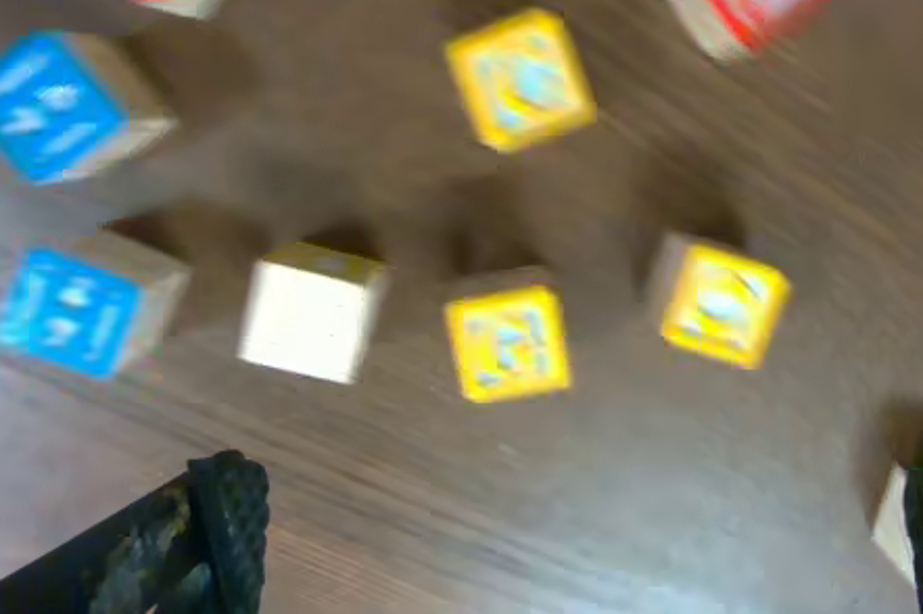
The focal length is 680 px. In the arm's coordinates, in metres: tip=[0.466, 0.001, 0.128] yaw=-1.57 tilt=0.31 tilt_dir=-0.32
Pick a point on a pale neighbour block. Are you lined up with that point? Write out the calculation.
Pale neighbour block: pixel (316, 295)
Going straight down, the gripper lands at: (525, 303)
Offset right in the picture ≈ -0.059 m
Offset up in the picture ≈ 0.003 m
Picture right, in the arm's axes = (cos(yaw), sin(yaw)) = (cos(-1.57), sin(-1.57)) = (0.001, -1.000)
Picture up, in the arm's axes = (-sin(yaw), cos(yaw)) = (1.000, 0.001)
Move = offset right * picture right + offset up * picture up = -0.059 * (0.001, -1.000) + 0.003 * (1.000, 0.001) = (0.003, 0.059) m
Goal = tip + move = (0.466, 0.001) + (0.003, 0.059) = (0.469, 0.060) m
Distance to move = sqrt(0.003^2 + 0.059^2) = 0.059 m
Lined up (within 0.02 m)? 0.059 >= 0.02, so no
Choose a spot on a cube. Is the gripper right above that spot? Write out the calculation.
Cube: pixel (97, 293)
Going straight down, the gripper lands at: (525, 303)
Offset right in the picture ≈ -0.118 m
Offset up in the picture ≈ 0.005 m
Picture right, in the arm's axes = (cos(yaw), sin(yaw)) = (cos(-1.57), sin(-1.57)) = (0.001, -1.000)
Picture up, in the arm's axes = (-sin(yaw), cos(yaw)) = (1.000, 0.001)
Move = offset right * picture right + offset up * picture up = -0.118 * (0.001, -1.000) + 0.005 * (1.000, 0.001) = (0.005, 0.118) m
Goal = tip + move = (0.466, 0.001) + (0.005, 0.118) = (0.471, 0.119) m
Distance to move = sqrt(0.005^2 + 0.118^2) = 0.118 m
Lined up (within 0.02 m)? 0.118 >= 0.02, so no
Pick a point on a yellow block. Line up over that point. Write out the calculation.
Yellow block: pixel (734, 289)
Going straight down, the gripper lands at: (525, 303)
Offset right in the picture ≈ 0.063 m
Offset up in the picture ≈ 0.003 m
Picture right, in the arm's axes = (cos(yaw), sin(yaw)) = (cos(-1.57), sin(-1.57)) = (0.001, -1.000)
Picture up, in the arm's axes = (-sin(yaw), cos(yaw)) = (1.000, 0.001)
Move = offset right * picture right + offset up * picture up = 0.063 * (0.001, -1.000) + 0.003 * (1.000, 0.001) = (0.003, -0.063) m
Goal = tip + move = (0.466, 0.001) + (0.003, -0.063) = (0.469, -0.062) m
Distance to move = sqrt(0.003^2 + (-0.063)^2) = 0.063 m
Lined up already (within 0.02 m)? 0.063 >= 0.02, so no
